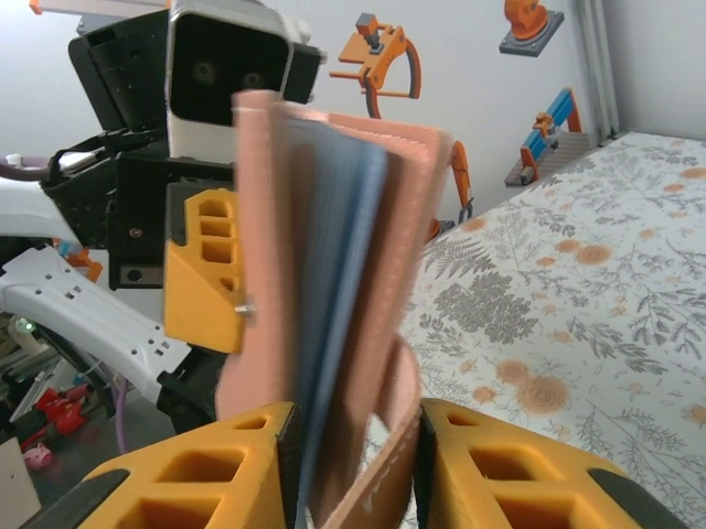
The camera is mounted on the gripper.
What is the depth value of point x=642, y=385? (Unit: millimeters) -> Roughly 377 mm.
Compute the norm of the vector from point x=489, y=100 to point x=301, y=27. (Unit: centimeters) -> Roughly 66.8 cm.
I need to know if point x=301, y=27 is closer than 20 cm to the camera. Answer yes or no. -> Yes.
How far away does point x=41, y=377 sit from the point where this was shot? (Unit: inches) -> Roughly 38.0 in.
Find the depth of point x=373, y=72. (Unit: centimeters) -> Roughly 69.0 cm.
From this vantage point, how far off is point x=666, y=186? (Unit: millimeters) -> Roughly 585 mm.
